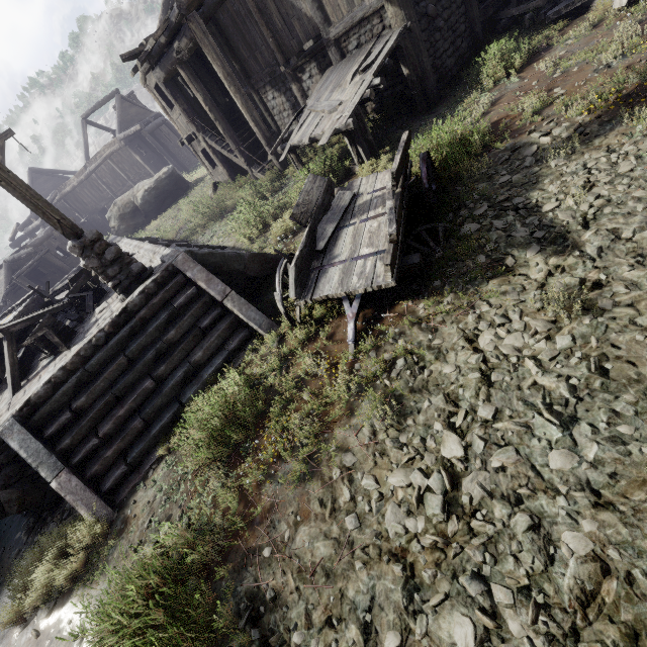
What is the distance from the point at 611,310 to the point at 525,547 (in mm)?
2178

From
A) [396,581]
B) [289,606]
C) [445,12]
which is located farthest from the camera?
[445,12]

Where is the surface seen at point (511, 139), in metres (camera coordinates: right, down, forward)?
(3.26, -3.21, 5.62)

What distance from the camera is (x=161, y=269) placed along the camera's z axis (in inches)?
232

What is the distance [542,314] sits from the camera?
10.7ft

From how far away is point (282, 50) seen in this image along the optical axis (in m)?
10.8

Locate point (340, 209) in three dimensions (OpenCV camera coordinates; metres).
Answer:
(0.29, -1.95, 5.54)

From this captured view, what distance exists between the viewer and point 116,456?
5094mm

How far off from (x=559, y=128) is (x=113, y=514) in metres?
8.86

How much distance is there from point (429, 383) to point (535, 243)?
7.20 feet

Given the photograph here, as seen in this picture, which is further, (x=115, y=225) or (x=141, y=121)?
(x=141, y=121)

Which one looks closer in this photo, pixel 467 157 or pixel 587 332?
pixel 587 332

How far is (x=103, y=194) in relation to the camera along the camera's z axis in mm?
30719

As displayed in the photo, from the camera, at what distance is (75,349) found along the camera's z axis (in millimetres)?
5484

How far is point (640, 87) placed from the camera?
4.70m

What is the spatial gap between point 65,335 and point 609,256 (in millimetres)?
8798

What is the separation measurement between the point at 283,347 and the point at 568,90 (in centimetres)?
665

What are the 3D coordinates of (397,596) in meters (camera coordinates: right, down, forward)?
(0.56, 2.06, 2.43)

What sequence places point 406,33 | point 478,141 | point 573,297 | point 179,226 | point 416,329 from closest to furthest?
point 573,297 < point 416,329 < point 478,141 < point 406,33 < point 179,226

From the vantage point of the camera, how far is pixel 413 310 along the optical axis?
422 centimetres

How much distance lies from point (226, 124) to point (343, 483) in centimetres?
1379

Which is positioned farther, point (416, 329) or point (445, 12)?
point (445, 12)

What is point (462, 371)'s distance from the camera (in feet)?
10.9
